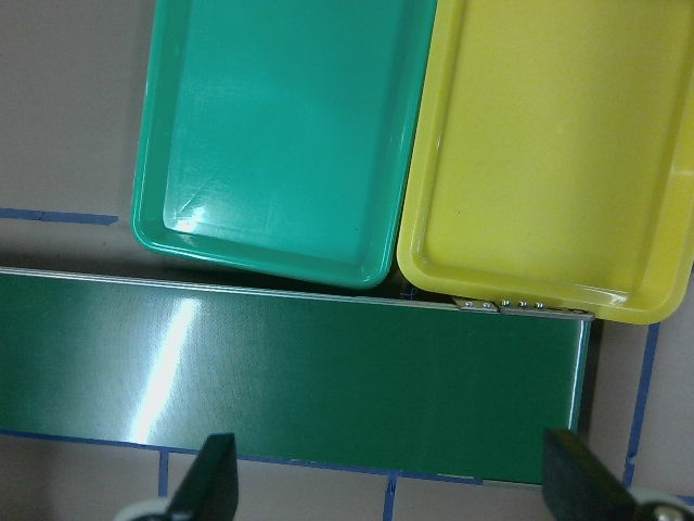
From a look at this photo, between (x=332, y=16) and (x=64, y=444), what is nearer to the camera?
(x=332, y=16)

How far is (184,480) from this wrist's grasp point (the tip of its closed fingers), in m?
0.065

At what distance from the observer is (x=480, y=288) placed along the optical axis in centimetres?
46.3

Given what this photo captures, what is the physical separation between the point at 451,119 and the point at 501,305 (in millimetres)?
178

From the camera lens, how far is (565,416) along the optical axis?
1.423ft

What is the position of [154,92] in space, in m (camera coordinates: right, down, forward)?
(-0.180, -0.155, 0.465)

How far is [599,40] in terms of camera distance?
1.493 feet

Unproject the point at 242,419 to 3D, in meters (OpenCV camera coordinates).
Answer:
(-0.096, 0.143, 0.453)

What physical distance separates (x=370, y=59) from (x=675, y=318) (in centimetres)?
38.3

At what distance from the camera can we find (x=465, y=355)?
0.432 metres

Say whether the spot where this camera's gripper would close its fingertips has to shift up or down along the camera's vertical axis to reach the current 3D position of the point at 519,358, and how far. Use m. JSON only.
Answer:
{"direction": "down", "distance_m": 0.026}

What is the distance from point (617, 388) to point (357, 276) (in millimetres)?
282

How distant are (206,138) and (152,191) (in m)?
0.073

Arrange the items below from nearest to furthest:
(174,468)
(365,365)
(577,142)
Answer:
(365,365), (577,142), (174,468)

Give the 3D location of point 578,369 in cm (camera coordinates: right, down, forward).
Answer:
(19.6, 9.3, 43.0)

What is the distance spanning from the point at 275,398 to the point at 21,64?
16.12 inches

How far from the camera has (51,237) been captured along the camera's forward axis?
1.690 feet

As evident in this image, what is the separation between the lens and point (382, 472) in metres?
0.527

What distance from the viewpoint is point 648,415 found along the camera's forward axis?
19.73 inches

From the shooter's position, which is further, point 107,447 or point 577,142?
point 107,447

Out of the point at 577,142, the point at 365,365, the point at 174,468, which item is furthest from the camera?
the point at 174,468

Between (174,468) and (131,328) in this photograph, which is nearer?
(131,328)

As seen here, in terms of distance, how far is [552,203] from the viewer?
47.7cm

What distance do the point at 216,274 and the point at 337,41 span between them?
253 millimetres

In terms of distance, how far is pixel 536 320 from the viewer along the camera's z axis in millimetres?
424

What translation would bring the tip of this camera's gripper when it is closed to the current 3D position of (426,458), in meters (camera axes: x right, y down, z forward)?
(0.057, 0.117, 0.286)

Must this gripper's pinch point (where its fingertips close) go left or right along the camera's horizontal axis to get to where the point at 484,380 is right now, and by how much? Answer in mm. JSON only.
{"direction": "right", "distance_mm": 104}
